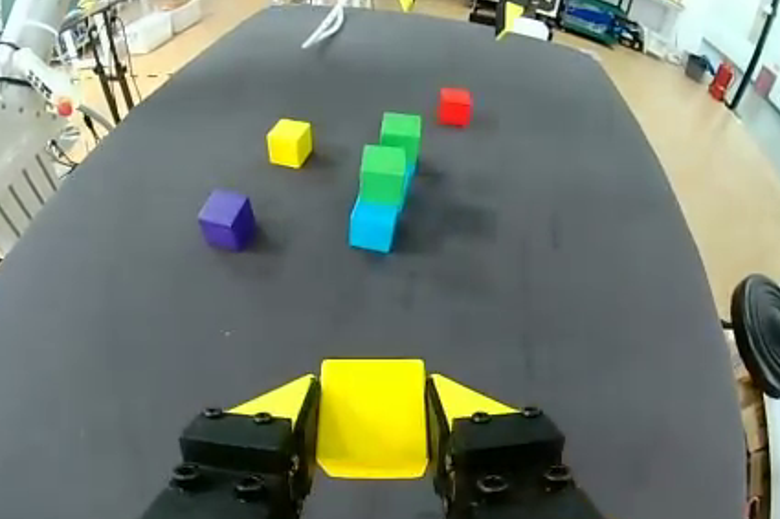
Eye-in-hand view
What's the grasp width for the blue cube near (371, 220)?
Answer:
3.1cm
Could you check which is nearer to the camera, the red cube near (454, 98) or the green cube near (384, 162)?
Answer:
the green cube
Depth comparison between the yellow cube near (290, 138) and the blue cube near (371, 220): which is farther?
Answer:
the yellow cube
Need depth of the purple cube near (224, 217) from the camera.
Answer:
25.6cm
